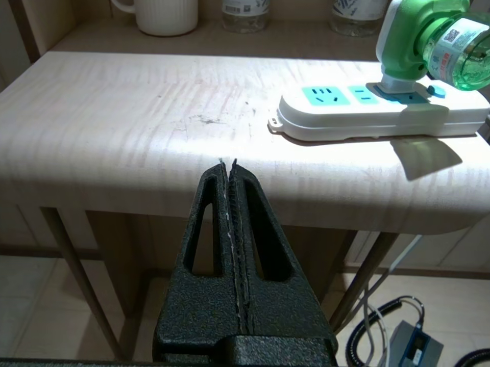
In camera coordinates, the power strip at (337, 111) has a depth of 26 cm.
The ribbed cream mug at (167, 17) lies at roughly 45 cm from the camera.
